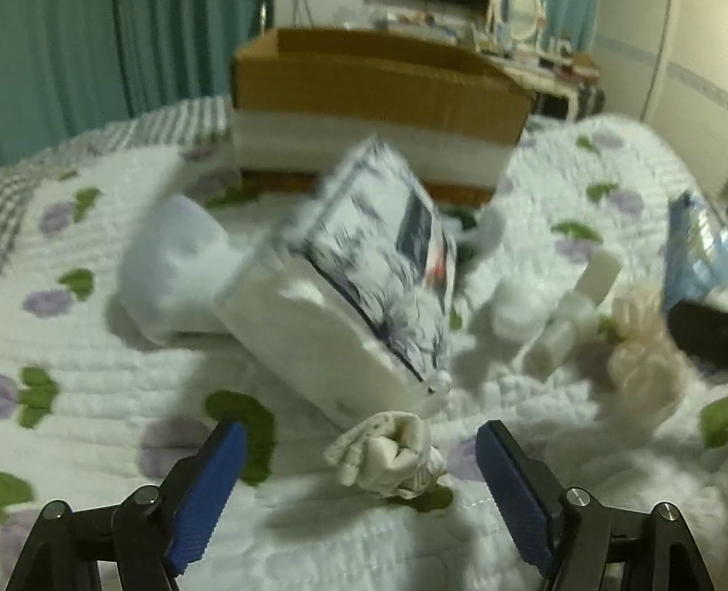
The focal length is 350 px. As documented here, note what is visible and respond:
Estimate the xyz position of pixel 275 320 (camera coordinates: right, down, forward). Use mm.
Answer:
(-27, 7, 105)

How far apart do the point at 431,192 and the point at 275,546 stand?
254mm

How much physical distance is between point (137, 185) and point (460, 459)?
0.320 meters

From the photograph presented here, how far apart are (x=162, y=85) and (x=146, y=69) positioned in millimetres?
151

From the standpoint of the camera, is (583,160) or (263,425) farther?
(583,160)

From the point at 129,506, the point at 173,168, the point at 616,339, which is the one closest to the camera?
the point at 129,506

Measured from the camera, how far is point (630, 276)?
0.756 ft

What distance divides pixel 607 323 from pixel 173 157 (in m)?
0.388

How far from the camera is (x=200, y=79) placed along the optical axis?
161.6cm

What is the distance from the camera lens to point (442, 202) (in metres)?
0.277

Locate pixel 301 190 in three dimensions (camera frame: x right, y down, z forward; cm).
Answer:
(-4.7, -8.1, 26.2)

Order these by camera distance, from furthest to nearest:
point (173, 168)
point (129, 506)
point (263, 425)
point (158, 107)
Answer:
point (158, 107)
point (173, 168)
point (263, 425)
point (129, 506)

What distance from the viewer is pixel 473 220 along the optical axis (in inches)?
8.01

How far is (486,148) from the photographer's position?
23.8cm

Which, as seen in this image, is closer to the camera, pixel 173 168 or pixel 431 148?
pixel 431 148

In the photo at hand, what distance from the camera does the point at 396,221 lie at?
133 mm

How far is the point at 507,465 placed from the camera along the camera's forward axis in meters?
0.084

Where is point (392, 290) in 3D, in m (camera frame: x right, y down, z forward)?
(0.009, -0.002, 0.112)

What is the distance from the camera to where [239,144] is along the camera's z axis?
22.4 cm

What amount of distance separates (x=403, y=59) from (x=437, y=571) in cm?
42.8

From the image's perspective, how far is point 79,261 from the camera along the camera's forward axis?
0.209 metres

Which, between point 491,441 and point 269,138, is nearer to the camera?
point 491,441
